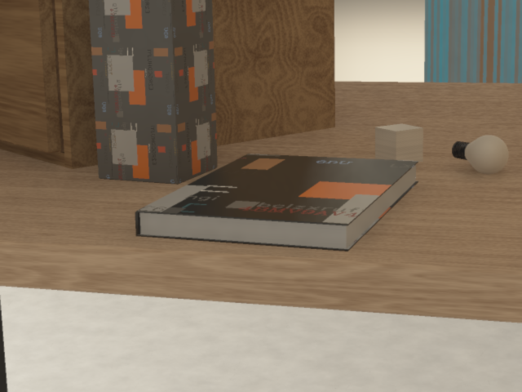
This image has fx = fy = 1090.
**The bulb near column 483, row 153: more than 200 cm from the lens or not?
A. No
B. Yes**
A

**Which of the two, the point at column 100, row 47 or the book near column 282, row 202, is further from the camera?
A. the point at column 100, row 47
B. the book near column 282, row 202**
A

**What distance is the cube near column 399, row 142 from the camera at?
A. 139.2 cm
B. 345.3 cm
C. 88.4 cm
D. 219.2 cm**
C

**Tell me how far into the scene the point at column 48, row 105 sits, measured from the camera.
A. 156.4 cm
B. 89.9 cm**
B

